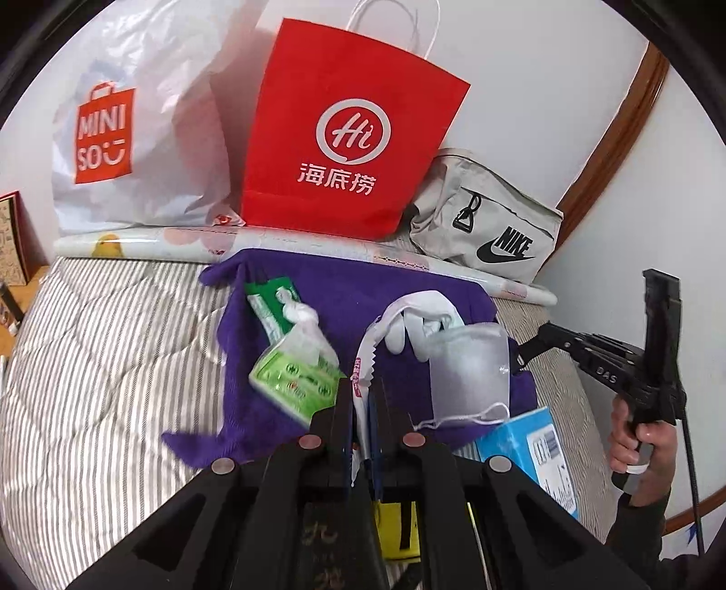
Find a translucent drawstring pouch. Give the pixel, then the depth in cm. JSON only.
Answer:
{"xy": [468, 372], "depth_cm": 26.9}

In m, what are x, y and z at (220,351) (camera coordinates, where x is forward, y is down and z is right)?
(0.232, 0.033, -0.127)

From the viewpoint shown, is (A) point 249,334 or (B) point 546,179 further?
(B) point 546,179

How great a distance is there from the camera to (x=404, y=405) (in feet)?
0.859

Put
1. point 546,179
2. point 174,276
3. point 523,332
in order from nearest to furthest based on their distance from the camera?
point 174,276, point 523,332, point 546,179

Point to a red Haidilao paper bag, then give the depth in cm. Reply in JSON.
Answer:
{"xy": [345, 132], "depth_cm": 26.4}

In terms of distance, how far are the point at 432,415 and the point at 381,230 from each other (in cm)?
26.6

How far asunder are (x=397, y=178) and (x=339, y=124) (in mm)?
106

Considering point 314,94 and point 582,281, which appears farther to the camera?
point 582,281

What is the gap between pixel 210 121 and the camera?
21.0 cm

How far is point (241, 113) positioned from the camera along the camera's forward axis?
9.51 inches

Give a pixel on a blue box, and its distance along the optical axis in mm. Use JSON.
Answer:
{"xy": [540, 449], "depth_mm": 215}

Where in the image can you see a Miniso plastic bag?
(136, 127)

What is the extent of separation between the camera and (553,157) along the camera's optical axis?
17.29 inches

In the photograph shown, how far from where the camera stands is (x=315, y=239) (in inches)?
12.26

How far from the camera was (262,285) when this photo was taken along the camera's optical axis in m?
0.272

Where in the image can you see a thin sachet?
(363,363)

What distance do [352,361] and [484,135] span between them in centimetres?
46.2

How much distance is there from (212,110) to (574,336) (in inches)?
16.92

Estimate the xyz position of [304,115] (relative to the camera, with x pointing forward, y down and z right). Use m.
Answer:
(0.240, -0.214, -0.059)

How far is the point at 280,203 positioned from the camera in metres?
0.328

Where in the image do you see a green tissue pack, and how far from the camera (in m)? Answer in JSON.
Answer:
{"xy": [295, 377], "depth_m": 0.205}

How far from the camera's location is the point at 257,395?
197mm
